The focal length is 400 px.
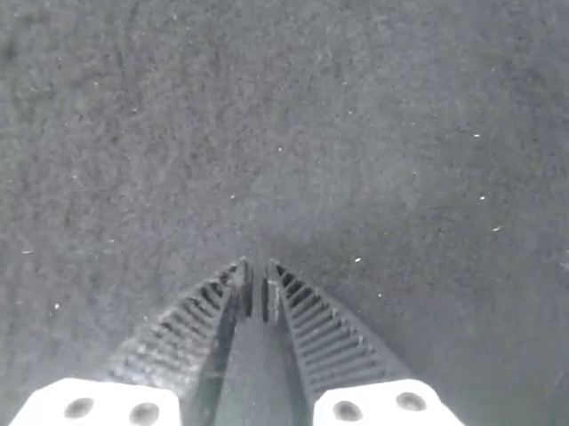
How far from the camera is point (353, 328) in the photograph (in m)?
0.097

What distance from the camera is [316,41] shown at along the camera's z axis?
154 mm

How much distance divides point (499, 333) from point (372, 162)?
0.079 meters

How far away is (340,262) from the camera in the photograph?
0.150 m

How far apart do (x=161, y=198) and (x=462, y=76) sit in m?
0.124

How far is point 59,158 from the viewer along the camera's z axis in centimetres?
14.8

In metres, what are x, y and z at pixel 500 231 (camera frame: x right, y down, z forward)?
(0.084, 0.009, 0.155)

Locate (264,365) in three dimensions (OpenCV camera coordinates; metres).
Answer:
(-0.005, 0.056, 0.144)

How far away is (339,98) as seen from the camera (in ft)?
0.504

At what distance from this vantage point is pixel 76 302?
14.6cm

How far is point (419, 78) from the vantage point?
0.156 m

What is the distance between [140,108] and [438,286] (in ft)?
0.425

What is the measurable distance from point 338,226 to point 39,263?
0.109 metres

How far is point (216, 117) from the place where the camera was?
0.151 metres

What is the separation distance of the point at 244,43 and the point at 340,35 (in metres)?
0.037

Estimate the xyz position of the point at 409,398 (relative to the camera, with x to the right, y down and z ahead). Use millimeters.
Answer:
(25, 37, 79)

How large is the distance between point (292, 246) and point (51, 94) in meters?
0.105

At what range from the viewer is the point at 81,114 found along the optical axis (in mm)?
149
